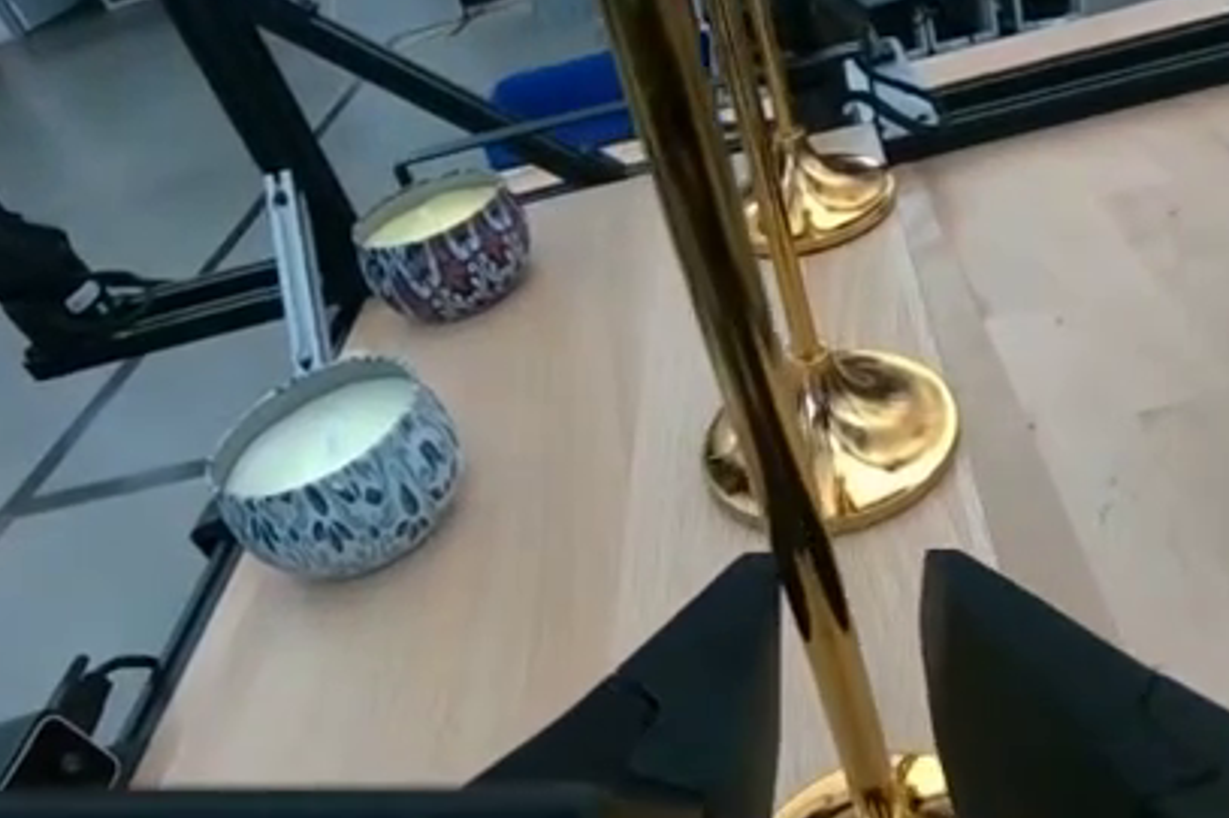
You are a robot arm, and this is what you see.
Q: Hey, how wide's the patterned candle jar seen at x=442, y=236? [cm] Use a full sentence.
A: The patterned candle jar seen at x=442, y=236 is approximately 6.0 centimetres in width.
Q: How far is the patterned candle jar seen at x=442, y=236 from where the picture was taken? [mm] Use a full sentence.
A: The range from the camera to the patterned candle jar seen at x=442, y=236 is 337 millimetres.
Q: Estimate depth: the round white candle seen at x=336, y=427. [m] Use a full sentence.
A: In this image, the depth of the round white candle seen at x=336, y=427 is roughly 0.265 metres.
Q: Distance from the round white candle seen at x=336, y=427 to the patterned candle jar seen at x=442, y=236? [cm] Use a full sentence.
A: From the patterned candle jar seen at x=442, y=236 to the round white candle seen at x=336, y=427 it is 9.8 centimetres.
